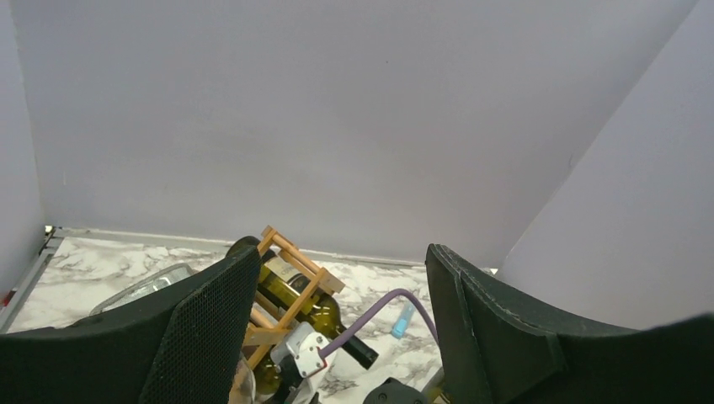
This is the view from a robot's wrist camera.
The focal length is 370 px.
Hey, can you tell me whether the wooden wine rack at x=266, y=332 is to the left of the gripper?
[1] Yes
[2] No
[1]

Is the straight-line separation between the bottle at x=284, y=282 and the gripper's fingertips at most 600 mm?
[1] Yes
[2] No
[1]

